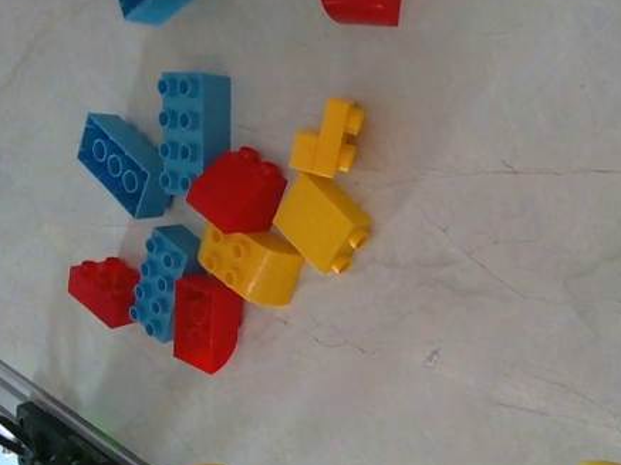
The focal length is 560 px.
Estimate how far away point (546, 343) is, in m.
0.228
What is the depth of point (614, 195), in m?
0.204
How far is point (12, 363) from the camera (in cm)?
48.4
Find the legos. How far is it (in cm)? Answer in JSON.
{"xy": [238, 189], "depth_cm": 27.1}
